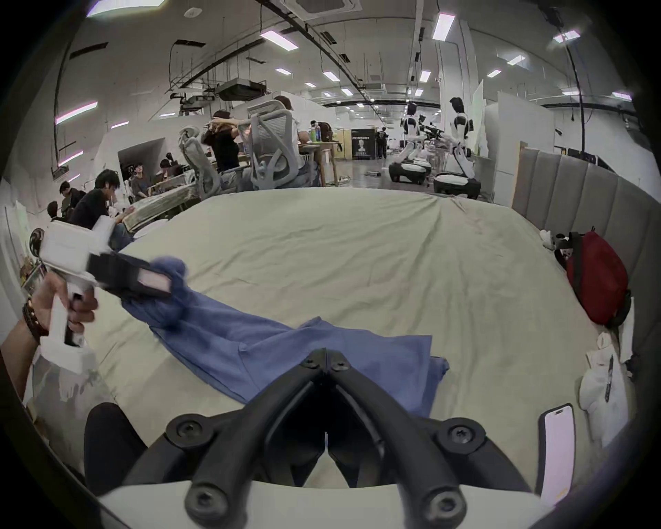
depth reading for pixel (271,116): 100.4 centimetres
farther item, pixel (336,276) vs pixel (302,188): pixel (302,188)
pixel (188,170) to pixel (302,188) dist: 272.2 centimetres
